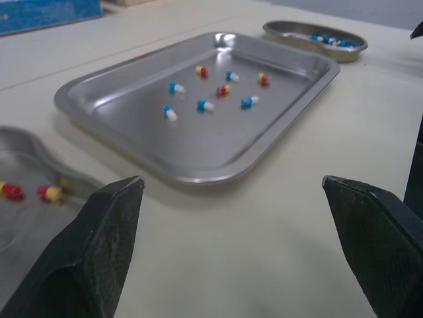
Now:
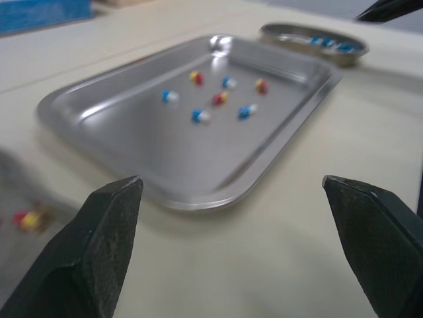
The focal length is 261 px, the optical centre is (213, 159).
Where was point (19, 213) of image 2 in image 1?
[42, 187]
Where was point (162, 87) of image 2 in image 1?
[170, 79]
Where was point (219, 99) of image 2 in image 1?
[223, 90]
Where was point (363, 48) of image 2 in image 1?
[362, 44]
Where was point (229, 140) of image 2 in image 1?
[232, 127]
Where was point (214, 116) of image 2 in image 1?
[218, 105]
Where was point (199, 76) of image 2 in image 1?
[204, 70]
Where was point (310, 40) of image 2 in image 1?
[311, 37]
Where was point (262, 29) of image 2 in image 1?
[264, 27]
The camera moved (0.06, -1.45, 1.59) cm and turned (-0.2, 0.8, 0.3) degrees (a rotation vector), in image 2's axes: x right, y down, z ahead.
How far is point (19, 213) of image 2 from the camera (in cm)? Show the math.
Match in image 1: (42, 187)
Lens distortion: small
Corrected for the turn = (42, 187) rotated by (0.2, -0.8, -0.3) degrees = (37, 187)
Parallax in y = 187 - 213 = -26 px
Pixels from centre = 187 - 159 = 28 px
Depth = (focal length * move down - pixels from centre * move ahead) / parallax = (261 * (-1.45) - 28 * 1.59) / (-26) = (-378.45 - 44.52) / (-26) = -422.97 / (-26) = 16.3 cm
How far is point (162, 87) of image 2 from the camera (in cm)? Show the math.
Match in image 1: (170, 79)
Lens distortion: small
Corrected for the turn = (170, 79) rotated by (0.2, -0.8, -0.3) degrees = (166, 78)
Parallax in y = 78 - 87 = -9 px, too small to triangulate
Depth ~ 31.4 cm
